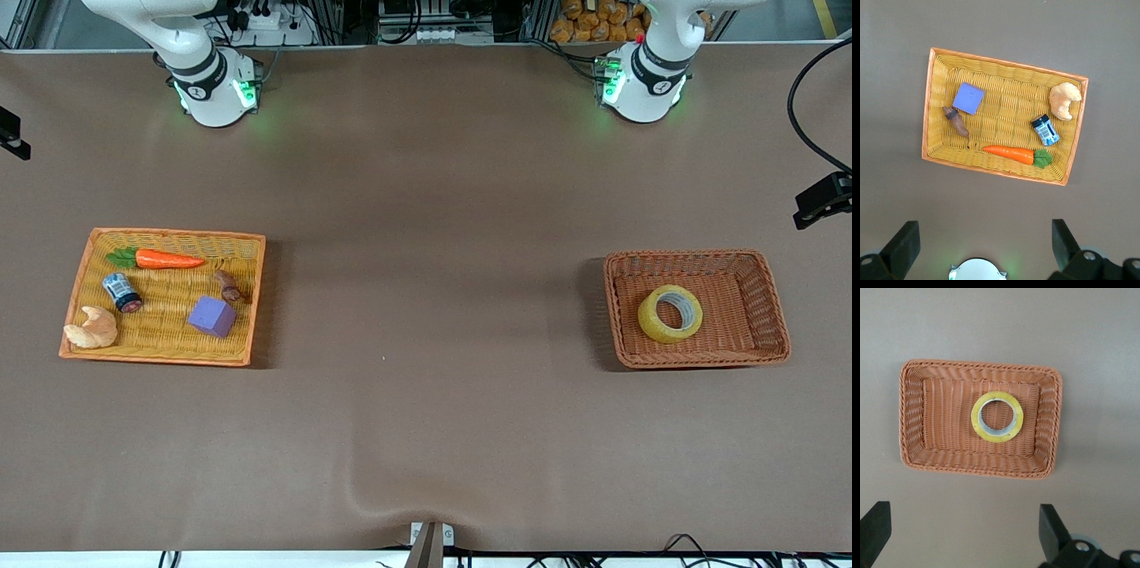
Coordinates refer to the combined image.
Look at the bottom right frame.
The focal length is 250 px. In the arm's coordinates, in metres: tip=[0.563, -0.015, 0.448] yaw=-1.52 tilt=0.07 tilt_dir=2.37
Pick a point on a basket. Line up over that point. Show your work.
Basket: pixel (911, 416)
Going straight down, the gripper lands at: (987, 422)
Error right in the picture: about -0.171 m
Error up in the picture: about 0.022 m
Picture right, in the arm's axes = (cos(yaw), sin(yaw)) = (cos(-1.52), sin(-1.52)) = (0.051, -0.999)
Picture up, in the arm's axes = (-sin(yaw), cos(yaw)) = (0.999, 0.051)
Move = error right * picture right + error up * picture up = -0.171 * (0.051, -0.999) + 0.022 * (0.999, 0.051) = (0.013, 0.172) m
New position = tip + move = (0.563, -0.015) + (0.013, 0.172) = (0.576, 0.157) m
Distance to move = sqrt(0.013^2 + 0.172^2) = 0.172 m
Lined up already (within 0.02 m)? 0.172 >= 0.02, so no
